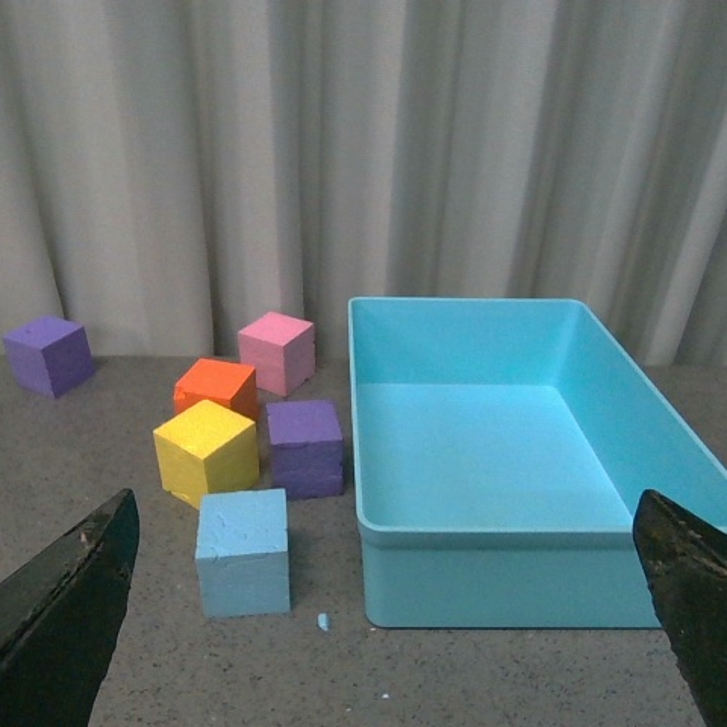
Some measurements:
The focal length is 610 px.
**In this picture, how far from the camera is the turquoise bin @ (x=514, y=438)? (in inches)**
23 in or so.

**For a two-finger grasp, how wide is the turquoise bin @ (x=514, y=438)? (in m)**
Close to 0.28 m.

